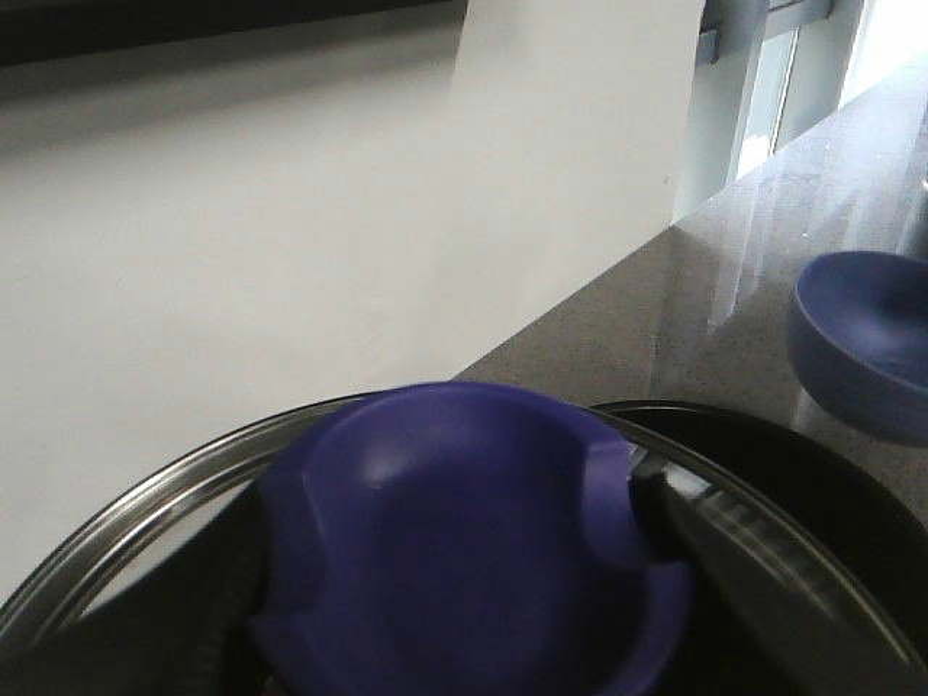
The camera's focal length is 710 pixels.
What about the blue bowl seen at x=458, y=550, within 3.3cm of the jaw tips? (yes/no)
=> Yes.
